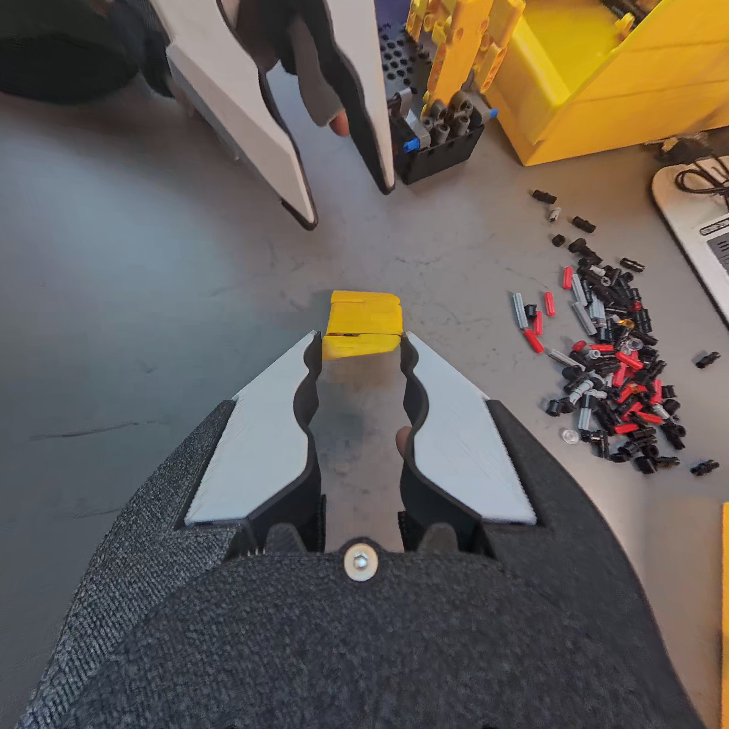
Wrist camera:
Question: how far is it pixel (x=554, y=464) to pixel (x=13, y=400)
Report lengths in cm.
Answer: 22.3 cm.

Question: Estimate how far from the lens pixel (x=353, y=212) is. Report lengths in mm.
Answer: 199 mm.

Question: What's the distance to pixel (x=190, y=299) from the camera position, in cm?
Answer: 16.9 cm.

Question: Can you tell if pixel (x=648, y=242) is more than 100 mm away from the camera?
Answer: Yes.

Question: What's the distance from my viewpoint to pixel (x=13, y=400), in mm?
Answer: 144 mm.

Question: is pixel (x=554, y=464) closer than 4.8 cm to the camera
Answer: No.

